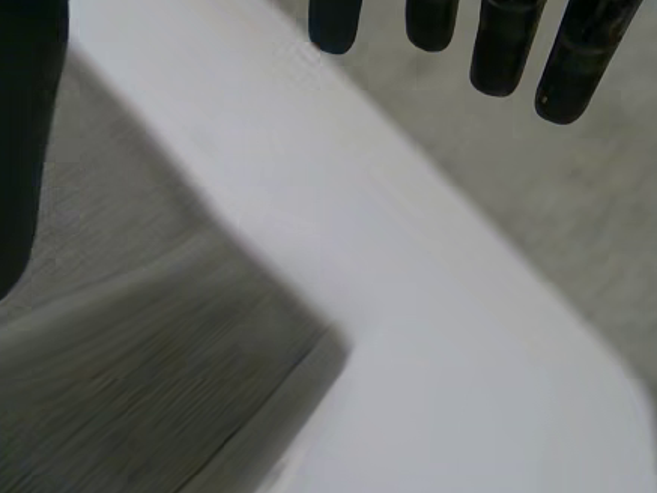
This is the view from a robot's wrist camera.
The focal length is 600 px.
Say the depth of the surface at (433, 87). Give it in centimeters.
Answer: 66.7 cm
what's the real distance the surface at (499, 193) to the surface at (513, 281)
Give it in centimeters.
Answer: 10.4 cm
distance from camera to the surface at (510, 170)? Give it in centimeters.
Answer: 66.2 cm
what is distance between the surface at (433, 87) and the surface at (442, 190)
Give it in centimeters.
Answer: 11.5 cm
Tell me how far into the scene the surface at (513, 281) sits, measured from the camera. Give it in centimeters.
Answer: 63.9 cm
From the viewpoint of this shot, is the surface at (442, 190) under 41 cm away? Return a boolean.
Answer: false
